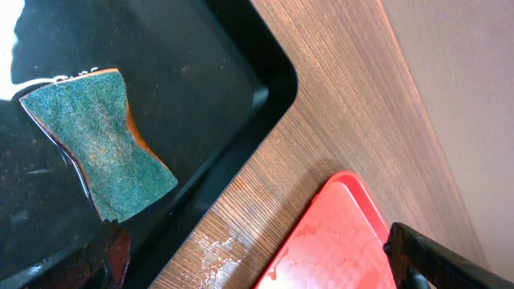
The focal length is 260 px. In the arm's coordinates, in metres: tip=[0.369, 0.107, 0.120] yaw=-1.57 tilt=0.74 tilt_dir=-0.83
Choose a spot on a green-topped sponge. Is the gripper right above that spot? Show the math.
Green-topped sponge: at (101, 144)
Going straight down, the gripper lands at: (173, 195)
Gap right in the picture: about -0.044 m
Gap up in the picture: about 0.033 m
Picture right, in the arm's axes = (cos(yaw), sin(yaw)) = (cos(-1.57), sin(-1.57)) = (0.001, -1.000)
Picture up, in the arm's axes = (-sin(yaw), cos(yaw)) = (1.000, 0.001)
Move = gap right * picture right + gap up * picture up = -0.044 * (0.001, -1.000) + 0.033 * (1.000, 0.001) = (0.033, 0.044) m
Target = tip + move = (0.369, 0.107) + (0.033, 0.044) = (0.402, 0.151) m
Length of the move = sqrt(0.033^2 + 0.044^2) = 0.055 m
Lined up (within 0.02 m)? 0.055 >= 0.02, so no
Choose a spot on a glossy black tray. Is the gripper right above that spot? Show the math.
Glossy black tray: at (225, 72)
Going straight down, the gripper lands at: (173, 195)
Gap right in the picture: about 0.052 m
Gap up in the picture: about 0.100 m
Picture right, in the arm's axes = (cos(yaw), sin(yaw)) = (cos(-1.57), sin(-1.57)) = (0.001, -1.000)
Picture up, in the arm's axes = (-sin(yaw), cos(yaw)) = (1.000, 0.001)
Move = gap right * picture right + gap up * picture up = 0.052 * (0.001, -1.000) + 0.100 * (1.000, 0.001) = (0.100, -0.052) m
Target = tip + move = (0.369, 0.107) + (0.100, -0.052) = (0.469, 0.055) m
Length of the move = sqrt(0.100^2 + (-0.052)^2) = 0.113 m
Lined up (within 0.02 m)? 0.113 >= 0.02, so no
